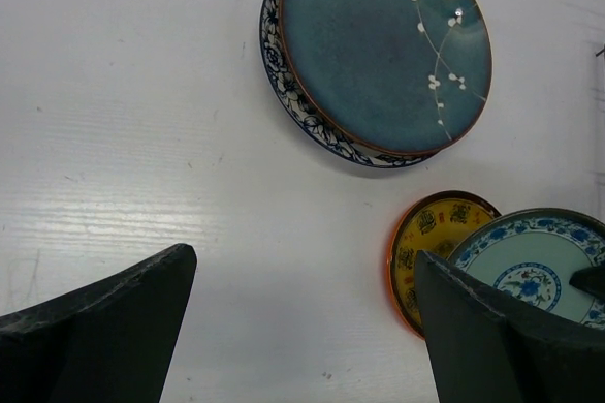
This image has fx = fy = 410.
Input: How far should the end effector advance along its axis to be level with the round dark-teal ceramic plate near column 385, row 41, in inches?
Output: about 11.0in
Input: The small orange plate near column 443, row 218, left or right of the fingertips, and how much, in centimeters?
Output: right: 12.9cm
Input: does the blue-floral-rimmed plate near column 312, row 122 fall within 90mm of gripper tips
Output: no
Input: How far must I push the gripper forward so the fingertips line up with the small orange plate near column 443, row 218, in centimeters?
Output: about 16.9cm
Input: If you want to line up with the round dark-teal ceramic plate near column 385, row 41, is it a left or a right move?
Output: right
